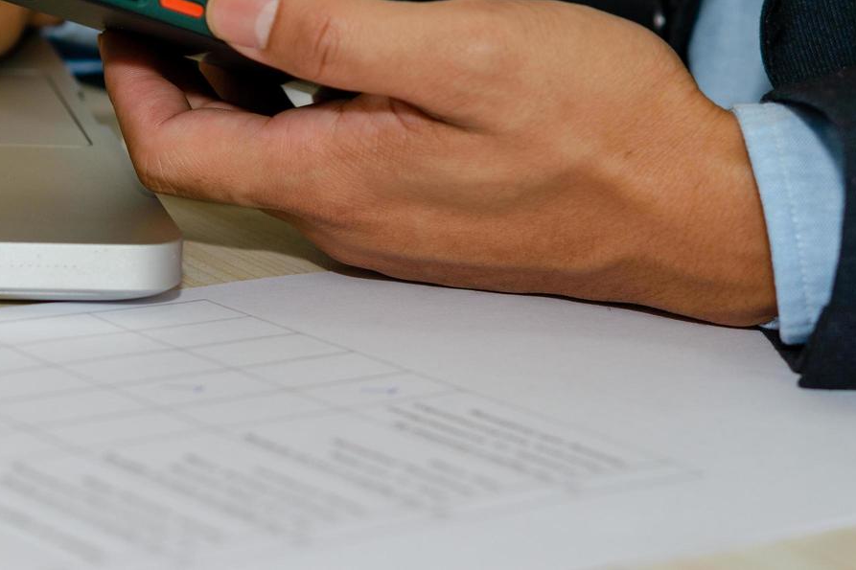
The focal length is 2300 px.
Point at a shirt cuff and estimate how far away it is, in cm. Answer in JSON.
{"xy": [798, 207], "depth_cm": 55.1}
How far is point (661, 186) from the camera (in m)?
0.552
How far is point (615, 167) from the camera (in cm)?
54.9
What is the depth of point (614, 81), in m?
0.547
